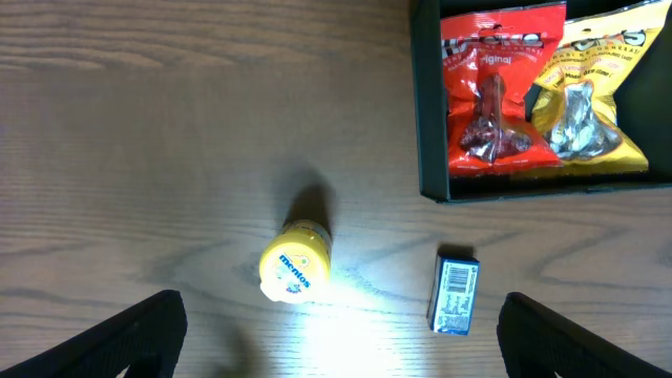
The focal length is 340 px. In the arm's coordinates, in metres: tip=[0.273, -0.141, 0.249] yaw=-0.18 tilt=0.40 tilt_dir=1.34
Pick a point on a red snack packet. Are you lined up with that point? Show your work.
Red snack packet: pixel (500, 42)
Going straight down, the gripper lands at: (332, 206)
Error right in the image ≈ 0.143 m
Error up in the image ≈ 0.150 m
Image right, in the arm's axes = (cos(yaw), sin(yaw)) = (cos(-0.18), sin(-0.18)) = (0.984, -0.179)
Image up, in the arm's axes = (-sin(yaw), cos(yaw)) = (0.179, 0.984)
Move = error right · image right + error up · image up = 0.143 · (0.984, -0.179) + 0.150 · (0.179, 0.984) = (0.168, 0.122) m
Target = tip + move = (0.273, -0.141) + (0.168, 0.122) = (0.441, -0.019) m
Distance to move = √(0.168² + 0.122²) = 0.208 m
Lined up (within 0.02 m)? 0.208 ≥ 0.02, so no
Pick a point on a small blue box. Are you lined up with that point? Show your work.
Small blue box: pixel (456, 278)
Going straight down, the gripper lands at: (332, 206)
Error right in the image ≈ 0.122 m
Error up in the image ≈ -0.068 m
Image right, in the arm's axes = (cos(yaw), sin(yaw)) = (cos(-0.18), sin(-0.18)) = (0.984, -0.179)
Image up, in the arm's axes = (-sin(yaw), cos(yaw)) = (0.179, 0.984)
Move = error right · image right + error up · image up = 0.122 · (0.984, -0.179) + (-0.068) · (0.179, 0.984) = (0.108, -0.089) m
Target = tip + move = (0.273, -0.141) + (0.108, -0.089) = (0.381, -0.230) m
Distance to move = √(0.108² + (-0.089)²) = 0.140 m
Lined up (within 0.02 m)? 0.140 ≥ 0.02, so no
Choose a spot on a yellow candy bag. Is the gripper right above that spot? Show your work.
Yellow candy bag: pixel (607, 40)
Going straight down, the gripper lands at: (332, 206)
Error right in the image ≈ 0.234 m
Error up in the image ≈ 0.151 m
Image right, in the arm's axes = (cos(yaw), sin(yaw)) = (cos(-0.18), sin(-0.18)) = (0.984, -0.179)
Image up, in the arm's axes = (-sin(yaw), cos(yaw)) = (0.179, 0.984)
Move = error right · image right + error up · image up = 0.234 · (0.984, -0.179) + 0.151 · (0.179, 0.984) = (0.257, 0.107) m
Target = tip + move = (0.273, -0.141) + (0.257, 0.107) = (0.530, -0.034) m
Distance to move = √(0.257² + 0.107²) = 0.278 m
Lined up (within 0.02 m)? 0.278 ≥ 0.02, so no
